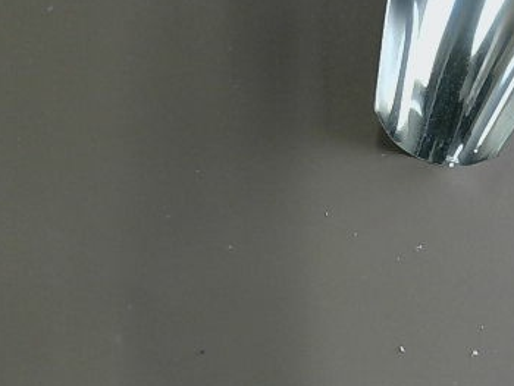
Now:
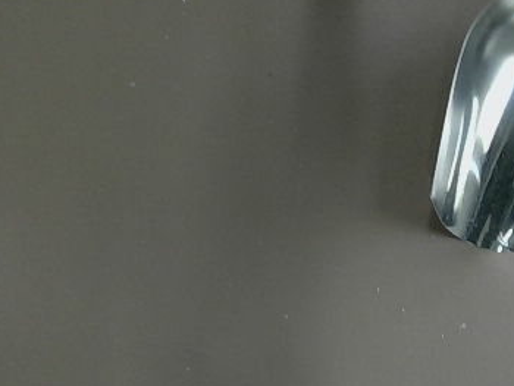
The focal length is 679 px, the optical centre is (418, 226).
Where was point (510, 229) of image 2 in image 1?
[462, 141]
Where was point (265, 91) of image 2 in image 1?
[193, 7]
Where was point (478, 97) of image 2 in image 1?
[419, 1]
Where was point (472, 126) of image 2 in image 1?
[415, 33]
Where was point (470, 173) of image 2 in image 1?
[416, 84]
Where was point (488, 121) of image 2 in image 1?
[432, 25]
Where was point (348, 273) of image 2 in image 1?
[295, 199]
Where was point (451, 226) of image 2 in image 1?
[401, 142]
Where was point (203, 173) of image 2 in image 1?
[133, 100]
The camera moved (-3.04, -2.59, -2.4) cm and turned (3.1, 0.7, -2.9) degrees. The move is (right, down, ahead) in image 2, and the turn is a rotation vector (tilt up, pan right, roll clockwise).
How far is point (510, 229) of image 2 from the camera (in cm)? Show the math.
Same point in image 1: (462, 141)
Lens distortion: small
Without the rotation = (462, 141) rotated by (-3.1, -0.7, 2.9) degrees = (457, 180)
Shift in x = 457 - 510 = -53 px
Pixels from centre = 457 - 418 = 39 px
Depth = (focal length * move right - pixels from centre * move ahead) / shift = (679 * (-3.04) - 39 * (-2.4)) / (-53) = (-2064.16 - (-93.6)) / (-53) = -1970.56 / (-53) = 37.2 cm
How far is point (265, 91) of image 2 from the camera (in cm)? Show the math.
Same point in image 1: (193, 7)
Lens distortion: small
Without the rotation = (193, 7) rotated by (-3.1, -0.7, 2.9) degrees = (198, 35)
Shift in x = 198 - 265 = -67 px
Pixels from centre = 198 - 418 = -220 px
Depth = (focal length * move right - pixels from centre * move ahead) / shift = (679 * (-3.04) - (-220) * (-2.4)) / (-67) = (-2064.16 - 528) / (-67) = -2592.16 / (-67) = 38.7 cm
